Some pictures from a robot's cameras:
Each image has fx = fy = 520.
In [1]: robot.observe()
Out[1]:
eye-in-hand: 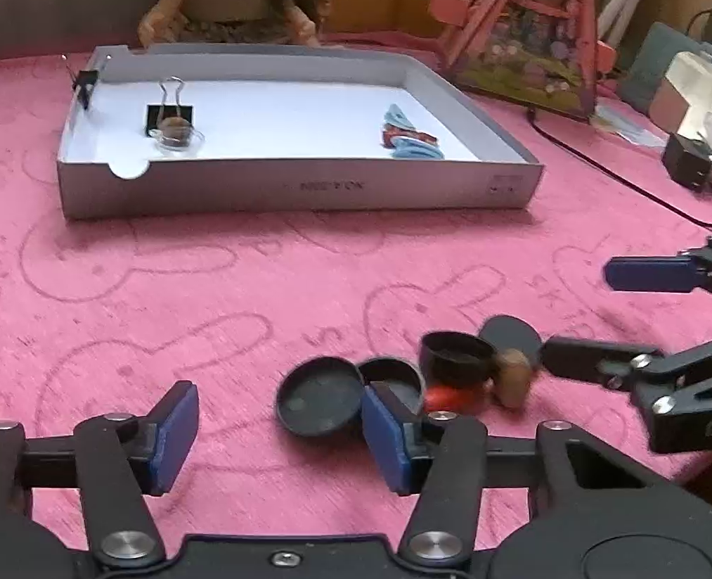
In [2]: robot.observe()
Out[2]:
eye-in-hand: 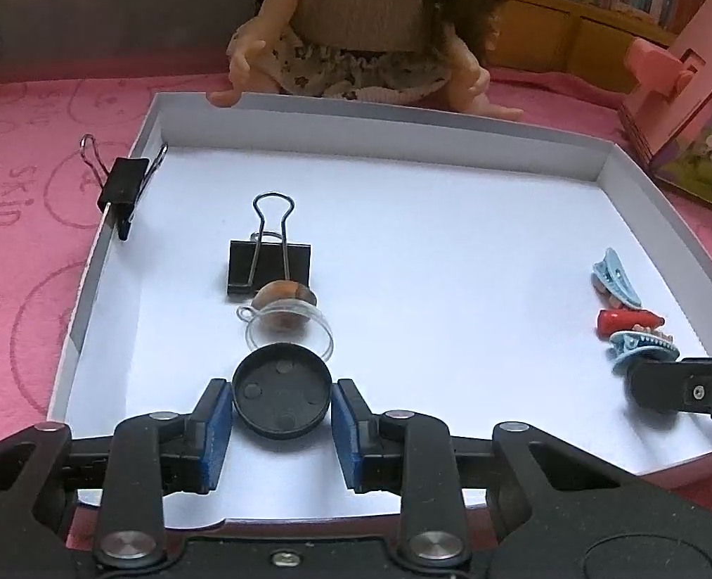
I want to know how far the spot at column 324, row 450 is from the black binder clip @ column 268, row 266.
Best guess: 7.6 centimeters.
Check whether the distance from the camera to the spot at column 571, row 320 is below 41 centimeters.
Yes.
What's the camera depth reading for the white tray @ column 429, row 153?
About 30.9 centimeters.
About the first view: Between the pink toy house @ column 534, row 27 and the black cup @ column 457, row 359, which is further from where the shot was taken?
The pink toy house is farther.
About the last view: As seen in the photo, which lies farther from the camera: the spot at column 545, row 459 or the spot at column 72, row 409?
The more distant is the spot at column 72, row 409.
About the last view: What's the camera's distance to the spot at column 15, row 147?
26.0 centimeters, roughly.
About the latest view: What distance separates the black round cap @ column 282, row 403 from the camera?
Approximately 16.9 centimeters.
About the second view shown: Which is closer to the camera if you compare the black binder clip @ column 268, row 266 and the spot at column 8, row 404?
The spot at column 8, row 404, by the look of it.
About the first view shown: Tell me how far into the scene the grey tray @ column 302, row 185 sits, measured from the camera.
Somewhere near 28.2 centimeters.
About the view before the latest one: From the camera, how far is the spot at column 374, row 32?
Approximately 63.9 centimeters.
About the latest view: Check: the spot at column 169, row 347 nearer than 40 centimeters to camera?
Yes.
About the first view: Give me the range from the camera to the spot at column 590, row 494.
7.2 centimeters.
